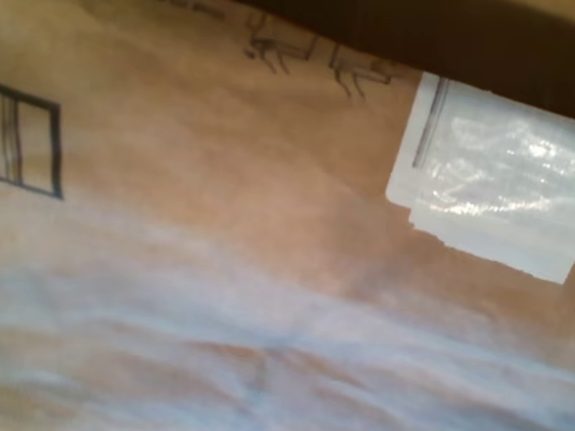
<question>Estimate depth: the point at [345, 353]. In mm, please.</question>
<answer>318</answer>
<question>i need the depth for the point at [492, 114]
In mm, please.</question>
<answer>230</answer>
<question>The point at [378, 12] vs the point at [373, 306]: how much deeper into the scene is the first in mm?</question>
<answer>45</answer>
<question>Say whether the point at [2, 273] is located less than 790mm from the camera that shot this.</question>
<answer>Yep</answer>
